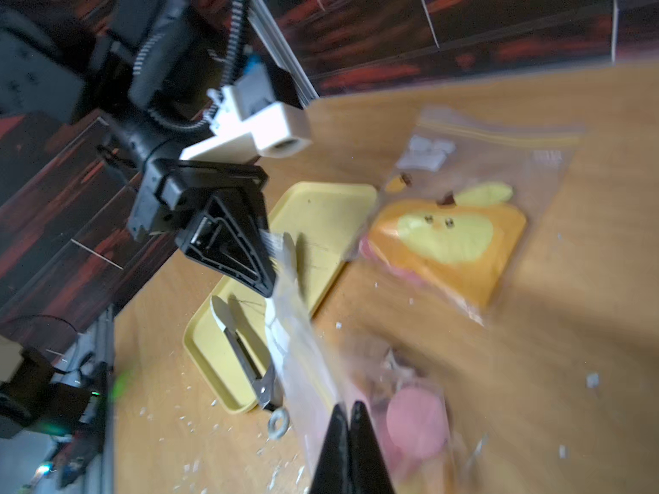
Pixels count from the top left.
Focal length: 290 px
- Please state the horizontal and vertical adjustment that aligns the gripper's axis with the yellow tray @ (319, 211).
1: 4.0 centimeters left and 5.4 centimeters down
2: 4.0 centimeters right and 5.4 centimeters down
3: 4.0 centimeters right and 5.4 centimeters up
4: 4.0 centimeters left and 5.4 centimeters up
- 1
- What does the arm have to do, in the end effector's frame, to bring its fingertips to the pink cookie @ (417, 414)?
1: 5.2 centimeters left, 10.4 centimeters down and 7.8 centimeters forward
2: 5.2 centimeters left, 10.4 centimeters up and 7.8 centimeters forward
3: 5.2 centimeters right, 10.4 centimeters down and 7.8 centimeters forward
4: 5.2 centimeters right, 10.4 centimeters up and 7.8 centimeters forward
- 3
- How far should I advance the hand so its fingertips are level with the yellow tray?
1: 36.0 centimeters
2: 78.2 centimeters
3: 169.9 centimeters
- 1
